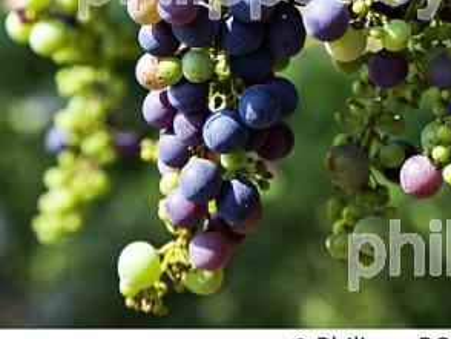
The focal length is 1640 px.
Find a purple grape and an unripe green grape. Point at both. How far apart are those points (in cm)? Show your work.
Purple grape: at (286, 31), depth ≈ 42.3 cm
Unripe green grape: at (138, 267), depth ≈ 45.5 cm
Offset across the image ≈ 7.8 cm
Depth offset = 45.5 - 42.3 = 3.2 cm
Straight-line distance = √(offset across the image² + depth offset²) = √(7.8² + 3.2²) = 8.4 cm
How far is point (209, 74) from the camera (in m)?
0.427
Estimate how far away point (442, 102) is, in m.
0.435
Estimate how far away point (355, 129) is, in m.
0.465
